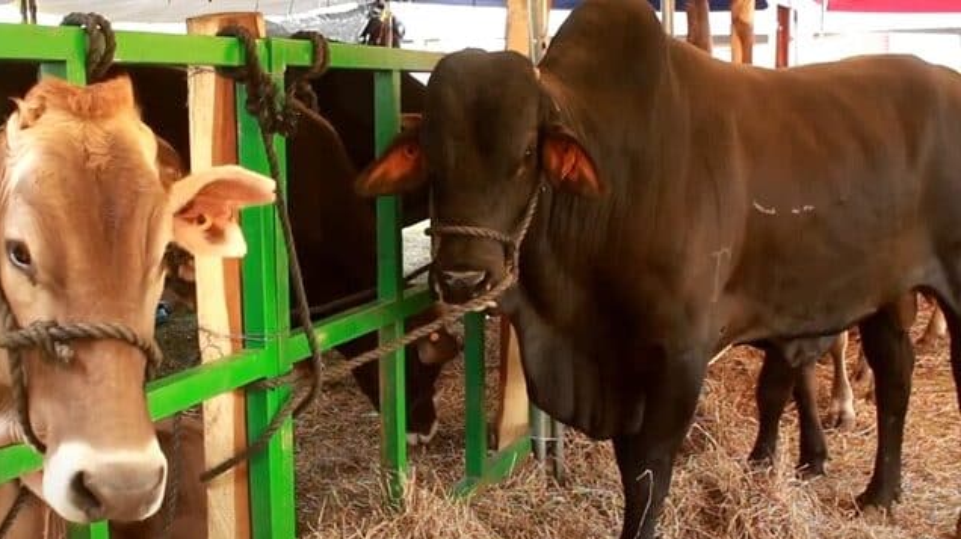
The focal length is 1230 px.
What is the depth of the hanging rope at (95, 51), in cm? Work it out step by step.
Edges: (72, 12), (104, 77)
Actual size ≈ 12.1 cm
Size in the image = √((104 − 72)² + (77 − 12)²) = 72 px
Distance from the camera = focal length × actual size / size in the image = 1230 × 12.1 / 72 = 206.7 cm
